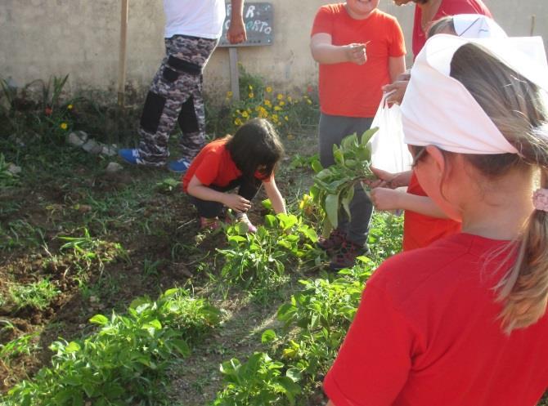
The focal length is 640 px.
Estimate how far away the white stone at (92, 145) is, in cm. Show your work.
Opposite edges: (81, 146), (102, 146)
Physical span ≈ 17.6 cm
Apparent span = 102 − 81 = 21 px
Distance = focal length × physical span ÷ apparent span = 640 × 17.6 ÷ 21 = 536.4 cm
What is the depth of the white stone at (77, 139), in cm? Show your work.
Opposite edges: (67, 138), (88, 138)
Physical span ≈ 17.8 cm
Apparent span = 88 − 67 = 21 px
Distance = focal length × physical span ÷ apparent span = 640 × 17.8 ÷ 21 = 542.5 cm
